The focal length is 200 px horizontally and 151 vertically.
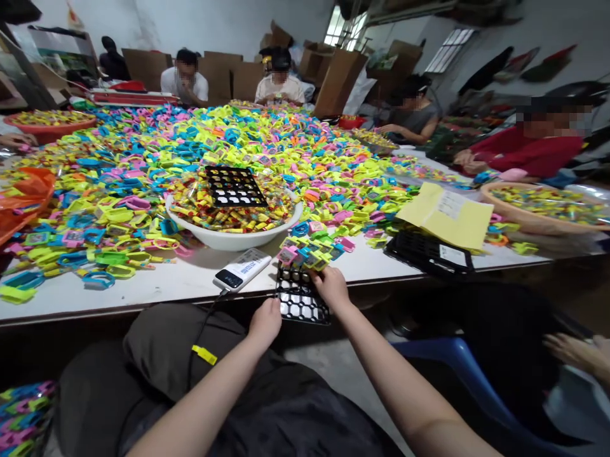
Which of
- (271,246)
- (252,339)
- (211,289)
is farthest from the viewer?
(271,246)

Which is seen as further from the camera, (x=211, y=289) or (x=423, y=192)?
(x=423, y=192)

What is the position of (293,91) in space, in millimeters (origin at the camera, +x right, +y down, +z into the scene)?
(-124, -1870, 2026)

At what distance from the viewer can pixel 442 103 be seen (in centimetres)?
479.6

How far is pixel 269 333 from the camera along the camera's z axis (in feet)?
1.159

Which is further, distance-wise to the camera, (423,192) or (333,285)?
(423,192)

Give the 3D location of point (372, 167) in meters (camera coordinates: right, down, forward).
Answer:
(0.294, -0.375, 1.016)

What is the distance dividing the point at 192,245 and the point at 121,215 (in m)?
0.201

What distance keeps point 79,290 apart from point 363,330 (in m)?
0.571

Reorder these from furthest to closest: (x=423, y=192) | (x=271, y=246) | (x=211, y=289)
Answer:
(x=423, y=192), (x=271, y=246), (x=211, y=289)

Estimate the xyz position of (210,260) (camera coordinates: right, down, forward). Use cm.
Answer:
(-24.0, 11.1, 46.4)

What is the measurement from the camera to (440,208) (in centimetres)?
79.6

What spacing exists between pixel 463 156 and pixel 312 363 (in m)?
1.742

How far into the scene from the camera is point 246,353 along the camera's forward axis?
1.042 feet

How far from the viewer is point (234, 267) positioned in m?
0.441

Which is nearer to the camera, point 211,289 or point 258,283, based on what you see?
point 211,289

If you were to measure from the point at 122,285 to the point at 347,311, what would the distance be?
1.562 feet

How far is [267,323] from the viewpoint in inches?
14.56

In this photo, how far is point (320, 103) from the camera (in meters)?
1.778

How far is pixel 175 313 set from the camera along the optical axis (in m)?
0.307

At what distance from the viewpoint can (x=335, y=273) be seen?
1.563 ft

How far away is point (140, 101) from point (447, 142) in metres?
3.912

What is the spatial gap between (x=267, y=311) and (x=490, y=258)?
0.795 m
